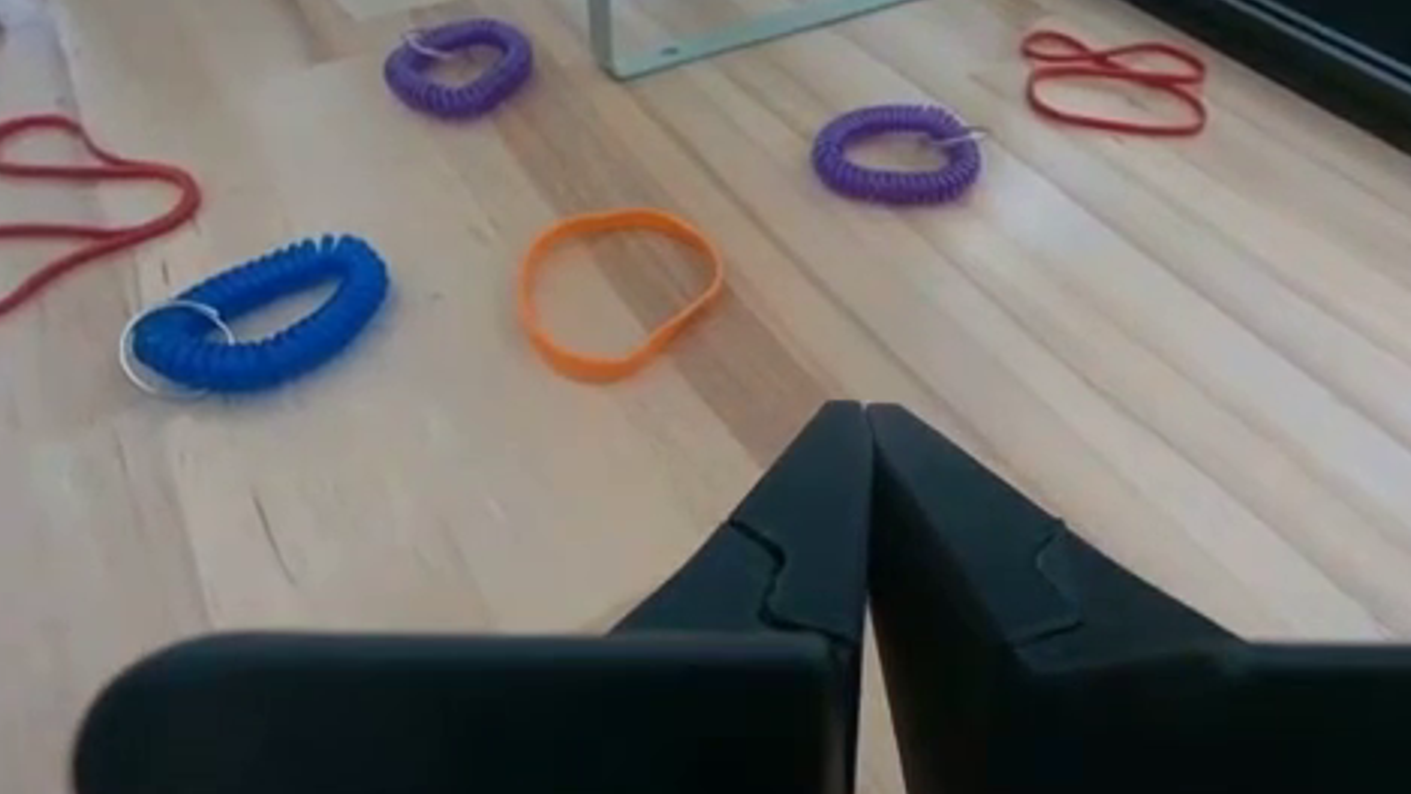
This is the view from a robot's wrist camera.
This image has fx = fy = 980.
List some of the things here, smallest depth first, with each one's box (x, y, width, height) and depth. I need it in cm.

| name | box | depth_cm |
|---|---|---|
| blue coiled wristband | [129, 235, 262, 159] | 22.8 |
| orange rubber band | [517, 208, 208, 174] | 24.2 |
| purple coiled wristband | [812, 105, 169, 100] | 32.2 |
| purple coiled wristband | [385, 18, 148, 102] | 33.8 |
| red rubber band | [1020, 30, 186, 108] | 38.5 |

